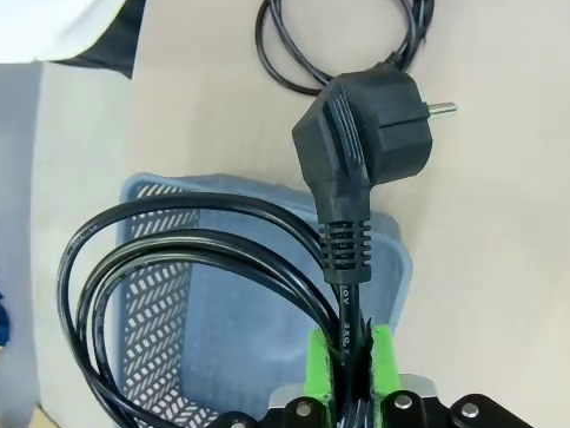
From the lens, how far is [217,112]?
0.418m

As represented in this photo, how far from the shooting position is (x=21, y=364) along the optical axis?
2004 millimetres

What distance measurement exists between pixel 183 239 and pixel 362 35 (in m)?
0.295

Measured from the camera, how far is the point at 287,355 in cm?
43.9

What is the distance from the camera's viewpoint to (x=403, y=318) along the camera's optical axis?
0.399 meters

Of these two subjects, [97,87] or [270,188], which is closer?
[270,188]

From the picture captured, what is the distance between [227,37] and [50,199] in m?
1.611

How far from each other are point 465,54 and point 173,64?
0.289m

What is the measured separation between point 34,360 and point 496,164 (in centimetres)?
237.1

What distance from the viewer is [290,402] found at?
105 millimetres

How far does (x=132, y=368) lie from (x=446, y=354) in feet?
1.025

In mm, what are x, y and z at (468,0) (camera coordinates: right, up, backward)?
(166, 193, -328)

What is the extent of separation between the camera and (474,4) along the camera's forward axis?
32.7cm

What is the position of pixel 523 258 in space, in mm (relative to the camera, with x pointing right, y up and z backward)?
(222, -38, -354)

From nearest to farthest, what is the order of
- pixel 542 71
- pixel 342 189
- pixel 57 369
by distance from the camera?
pixel 342 189 < pixel 542 71 < pixel 57 369

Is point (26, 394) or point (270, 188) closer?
point (270, 188)

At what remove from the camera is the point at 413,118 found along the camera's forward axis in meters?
0.116

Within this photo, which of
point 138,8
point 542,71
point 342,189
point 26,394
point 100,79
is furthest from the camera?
point 26,394

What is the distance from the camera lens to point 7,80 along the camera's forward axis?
1659 millimetres

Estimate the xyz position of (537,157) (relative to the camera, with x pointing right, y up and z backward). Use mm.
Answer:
(226, 53, -335)

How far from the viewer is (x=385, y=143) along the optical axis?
112mm

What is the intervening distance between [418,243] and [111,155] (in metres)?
1.419

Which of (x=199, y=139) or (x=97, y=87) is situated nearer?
(x=199, y=139)
